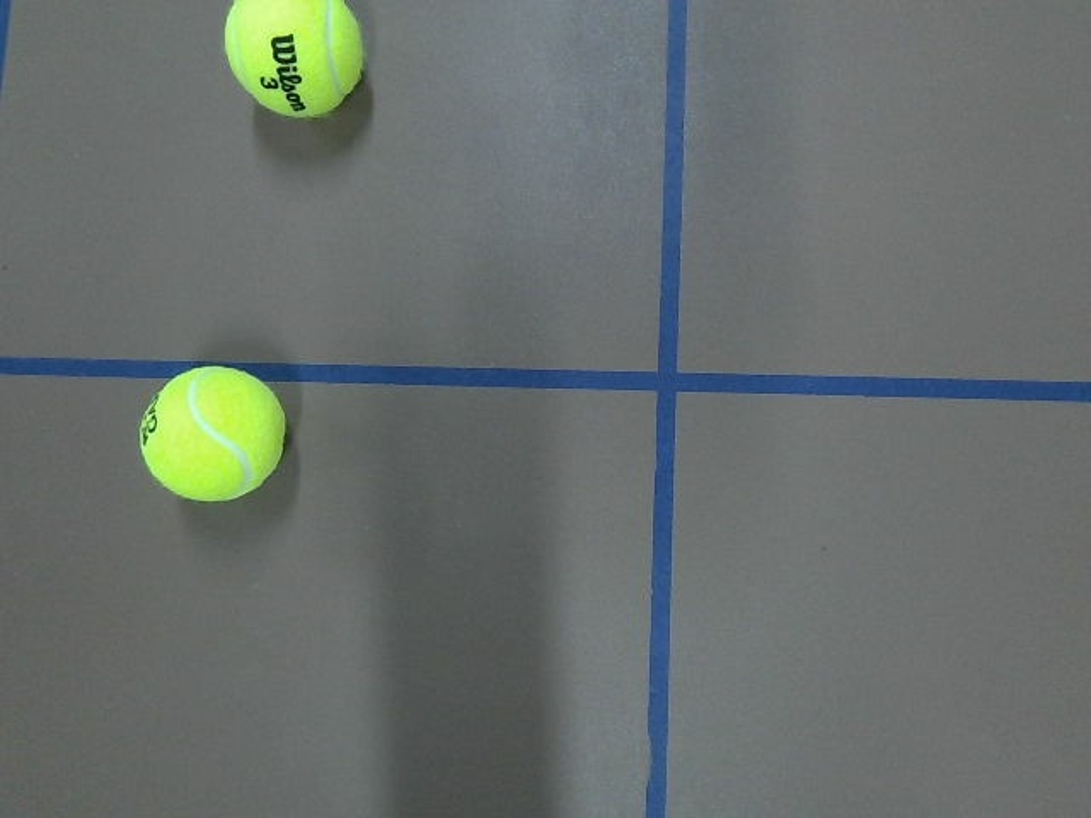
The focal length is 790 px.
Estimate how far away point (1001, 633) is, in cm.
39.2
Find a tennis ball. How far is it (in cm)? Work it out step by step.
Position in the image: (213, 425)
Edge pixels: (212, 367), (212, 500)
Size in pixels = 500 - 367 = 133 px
True size ≈ 6.5 cm
Depth = focal length · true size / size in pixels = 790 · 6.5 / 133 = 38.6 cm
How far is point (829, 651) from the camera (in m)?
0.398
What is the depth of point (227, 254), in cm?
44.3
